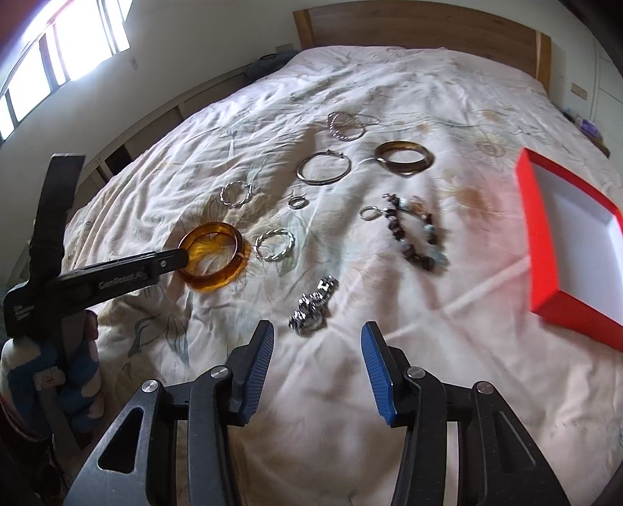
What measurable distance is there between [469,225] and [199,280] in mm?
262

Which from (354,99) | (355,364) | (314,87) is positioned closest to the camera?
(355,364)

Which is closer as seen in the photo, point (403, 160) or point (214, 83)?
point (403, 160)

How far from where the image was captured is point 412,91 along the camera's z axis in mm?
448

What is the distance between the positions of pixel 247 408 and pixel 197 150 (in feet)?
1.716

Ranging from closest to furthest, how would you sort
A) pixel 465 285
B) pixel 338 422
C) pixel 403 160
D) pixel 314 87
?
1. pixel 338 422
2. pixel 465 285
3. pixel 403 160
4. pixel 314 87

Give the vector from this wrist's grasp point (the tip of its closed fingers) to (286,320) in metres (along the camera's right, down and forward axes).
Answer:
(-0.025, 0.006, 0.050)

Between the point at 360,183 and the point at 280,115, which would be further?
the point at 280,115

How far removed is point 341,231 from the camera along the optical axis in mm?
224

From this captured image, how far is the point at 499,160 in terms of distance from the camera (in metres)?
0.242

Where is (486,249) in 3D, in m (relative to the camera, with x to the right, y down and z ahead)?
(0.154, -0.014, 0.179)

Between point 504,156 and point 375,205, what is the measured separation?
23.6 cm

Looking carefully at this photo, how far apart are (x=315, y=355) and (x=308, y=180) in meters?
0.207

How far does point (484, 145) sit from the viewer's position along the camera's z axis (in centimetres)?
26.8

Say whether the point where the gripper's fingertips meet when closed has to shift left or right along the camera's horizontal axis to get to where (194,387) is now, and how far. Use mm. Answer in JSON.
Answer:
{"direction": "left", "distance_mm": 42}

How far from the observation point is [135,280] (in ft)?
0.401

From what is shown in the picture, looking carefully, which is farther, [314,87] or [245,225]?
[314,87]

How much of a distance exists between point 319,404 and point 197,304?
0.138 m

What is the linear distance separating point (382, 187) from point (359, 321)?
0.156 metres

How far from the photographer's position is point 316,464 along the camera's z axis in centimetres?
10.4

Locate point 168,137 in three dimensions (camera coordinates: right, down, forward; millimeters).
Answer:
(-529, -453, 639)

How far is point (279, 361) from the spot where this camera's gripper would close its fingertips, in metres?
0.051

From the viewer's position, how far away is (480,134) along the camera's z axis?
291 mm

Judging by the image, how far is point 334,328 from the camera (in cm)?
16.6

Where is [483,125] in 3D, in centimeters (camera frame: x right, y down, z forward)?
(31.1, -26.3, 31.3)

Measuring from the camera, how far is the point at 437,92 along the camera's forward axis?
447 mm

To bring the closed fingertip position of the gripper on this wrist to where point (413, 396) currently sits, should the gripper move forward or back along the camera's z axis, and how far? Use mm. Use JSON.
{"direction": "back", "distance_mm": 63}
